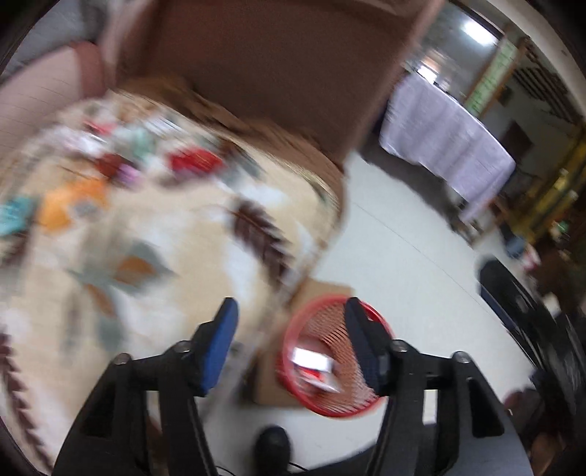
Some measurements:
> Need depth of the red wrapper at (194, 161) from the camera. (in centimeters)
The red wrapper at (194, 161) sits about 25.1 centimeters away.
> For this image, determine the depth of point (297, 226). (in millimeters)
Close to 297 millimeters.
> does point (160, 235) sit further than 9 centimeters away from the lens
Yes
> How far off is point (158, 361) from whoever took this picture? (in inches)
It's 2.6 inches away.
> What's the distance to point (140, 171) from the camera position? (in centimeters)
It's 25.5 centimeters away.
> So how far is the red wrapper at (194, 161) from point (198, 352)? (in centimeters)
Approximately 24.5 centimeters.
